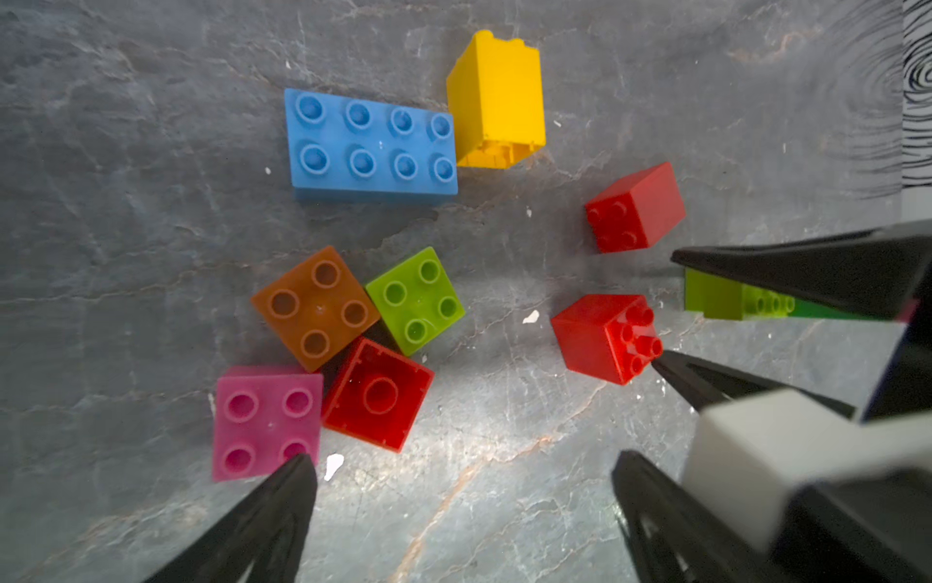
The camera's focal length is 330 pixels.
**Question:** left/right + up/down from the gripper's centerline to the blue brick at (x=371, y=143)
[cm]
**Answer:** Translate 3.5 centimeters to the left and 8.0 centimeters up.

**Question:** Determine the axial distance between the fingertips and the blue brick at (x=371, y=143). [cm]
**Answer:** Still 7.2 centimeters.

